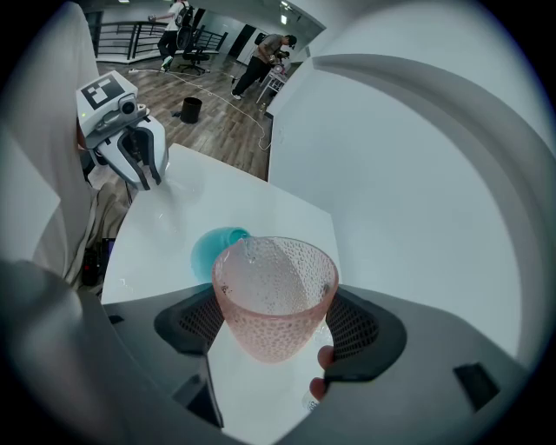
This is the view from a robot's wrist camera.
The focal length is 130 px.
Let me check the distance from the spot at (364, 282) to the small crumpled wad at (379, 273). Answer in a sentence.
No small crumpled wad in view, so I can't say.
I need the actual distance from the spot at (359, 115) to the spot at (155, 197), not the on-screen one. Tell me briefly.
Somewhere around 41.2 inches.
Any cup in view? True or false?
true
